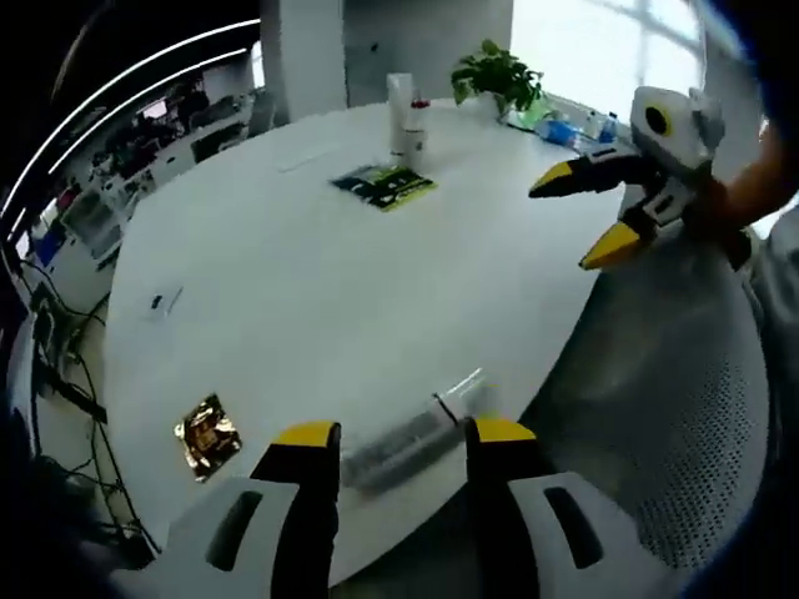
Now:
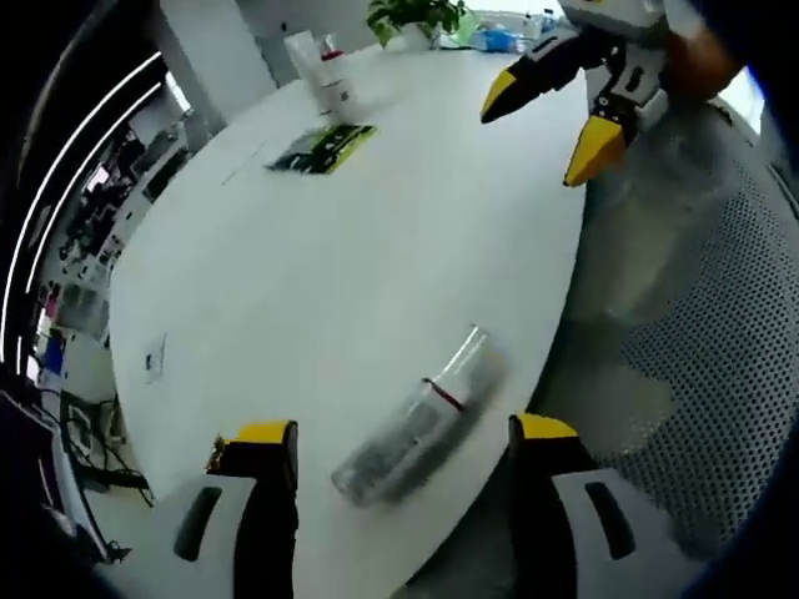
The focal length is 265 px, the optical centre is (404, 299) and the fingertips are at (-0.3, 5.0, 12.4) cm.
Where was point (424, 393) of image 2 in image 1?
[431, 404]
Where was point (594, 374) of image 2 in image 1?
[561, 442]
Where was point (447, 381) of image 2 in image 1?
[451, 399]
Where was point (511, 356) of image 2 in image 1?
[500, 397]
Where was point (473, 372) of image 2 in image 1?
[472, 399]
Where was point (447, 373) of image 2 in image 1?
[452, 394]
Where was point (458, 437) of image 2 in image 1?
[449, 445]
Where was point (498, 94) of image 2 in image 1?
[552, 178]
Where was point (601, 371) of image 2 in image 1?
[567, 441]
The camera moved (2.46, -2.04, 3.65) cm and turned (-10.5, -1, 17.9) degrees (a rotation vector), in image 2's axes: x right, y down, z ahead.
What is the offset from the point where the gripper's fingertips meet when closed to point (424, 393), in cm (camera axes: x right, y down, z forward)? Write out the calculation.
In image 1: (431, 404)
Lens distortion: small
Without the rotation = (431, 404) rotated by (10.5, 1, -17.9) degrees = (456, 339)
Disparity in y = 339 − 393 = -54 px
Pixels from centre = 339 − 299 = 40 px
Depth = (focal length × move down − pixels from centre × move ahead) / disparity = (265 × (-2.04) − 40 × 3.65) / (-54) = (-540.6 − 146) / (-54) = -686.6 / (-54) = 12.7 cm
Right of the camera ≈ 1.0 cm
Down from the camera ≈ 4.7 cm
From the fingertips = (right, down, depth) − fingertips = (1.0, 4.7, 12.7) − (-0.3, 5.0, 12.4) = (1.3, -0.3, 0.3) cm
If I closed now, would that point be between the fingertips? yes
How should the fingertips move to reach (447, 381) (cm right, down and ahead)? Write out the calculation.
In image 1: (451, 399)
Lens distortion: small
Without the rotation = (451, 399) rotated by (10.5, 1, -17.9) degrees = (474, 329)
Disparity in y = 329 − 381 = -52 px
Pixels from centre = 329 − 299 = 30 px
Depth = (focal length × move down − pixels from centre × move ahead) / disparity = (265 × (-2.04) − 30 × 3.65) / (-52) = (-540.6 − 109.5) / (-52) = -650.1 / (-52) = 12.5 cm
Right of the camera ≈ 2.1 cm
Down from the camera ≈ 4.0 cm
From the fingertips = (right, down, depth) − fingertips = (2.1, 4.0, 12.5) − (-0.3, 5.0, 12.4) = (2.4, -1.0, 0.1) cm
If I closed now, would that point be between the fingertips? maybe
